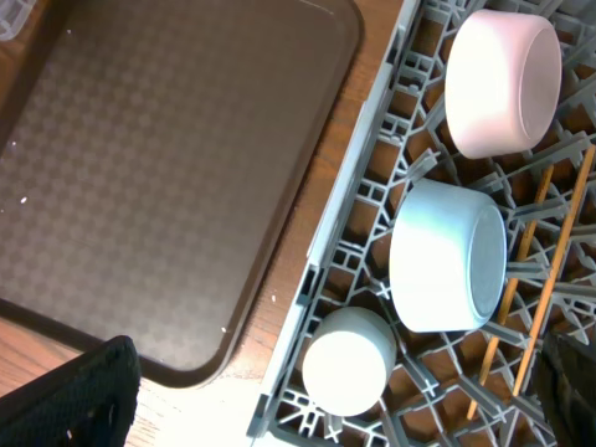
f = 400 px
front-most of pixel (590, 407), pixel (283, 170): Pixel (590, 407).
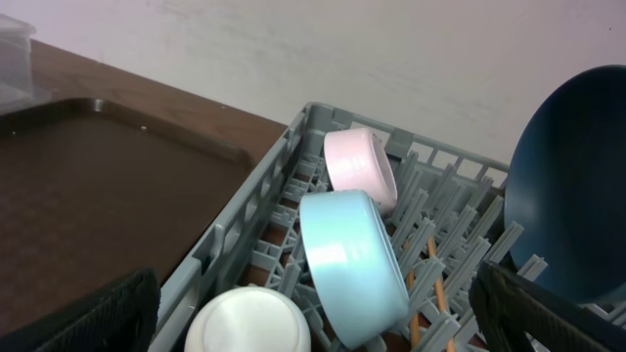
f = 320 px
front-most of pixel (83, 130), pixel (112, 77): Pixel (83, 130).
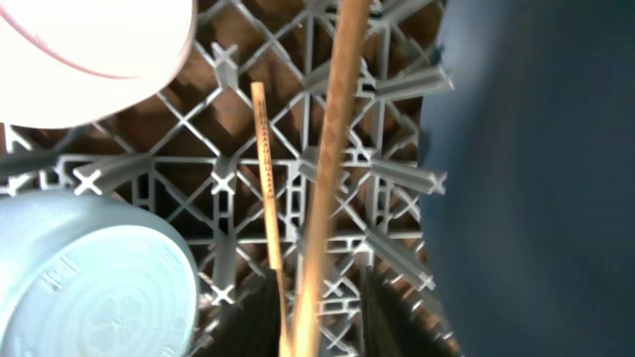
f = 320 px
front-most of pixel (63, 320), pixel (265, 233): Pixel (63, 320).
